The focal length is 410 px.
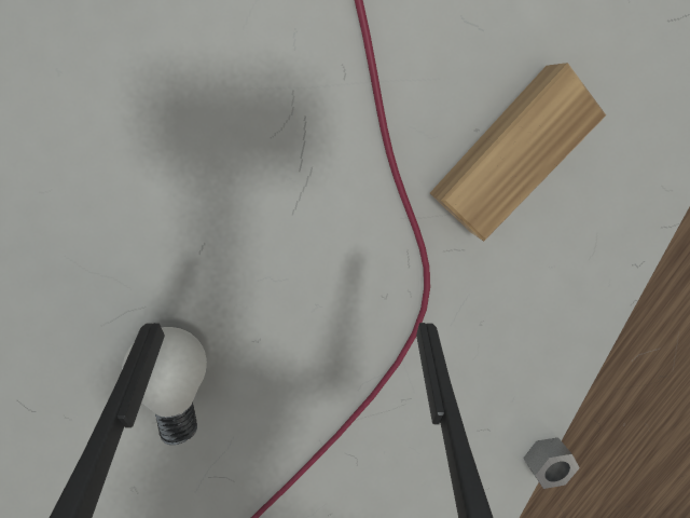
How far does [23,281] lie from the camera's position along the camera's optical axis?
0.177 meters

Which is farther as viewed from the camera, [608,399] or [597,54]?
[608,399]

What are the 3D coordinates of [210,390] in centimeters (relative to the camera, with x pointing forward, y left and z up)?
(21.1, 6.8, -6.7)

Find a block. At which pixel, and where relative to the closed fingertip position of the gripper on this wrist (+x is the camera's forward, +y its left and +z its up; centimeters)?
(519, 150), offset (6.2, -8.7, 6.4)

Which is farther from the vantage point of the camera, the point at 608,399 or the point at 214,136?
the point at 608,399

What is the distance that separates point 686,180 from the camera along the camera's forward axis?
20.9 cm

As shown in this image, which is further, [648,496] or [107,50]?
[648,496]

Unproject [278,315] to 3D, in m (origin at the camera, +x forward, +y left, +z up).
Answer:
(0.201, 0.032, -0.028)

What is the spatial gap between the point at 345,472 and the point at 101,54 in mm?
239

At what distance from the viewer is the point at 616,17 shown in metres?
0.175

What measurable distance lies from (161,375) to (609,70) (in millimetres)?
232

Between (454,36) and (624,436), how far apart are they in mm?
274

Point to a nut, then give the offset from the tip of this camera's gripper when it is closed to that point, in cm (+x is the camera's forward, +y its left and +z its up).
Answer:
[547,457], offset (13.8, -13.6, -10.1)

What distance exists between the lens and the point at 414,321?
21.4 cm

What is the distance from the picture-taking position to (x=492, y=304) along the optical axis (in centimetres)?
21.8

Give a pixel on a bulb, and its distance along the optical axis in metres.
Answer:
[176, 384], 0.170 metres

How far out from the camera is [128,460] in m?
0.218

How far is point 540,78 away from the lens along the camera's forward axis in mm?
174

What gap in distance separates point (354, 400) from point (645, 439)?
21.0 centimetres

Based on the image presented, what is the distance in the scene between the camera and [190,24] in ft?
0.502
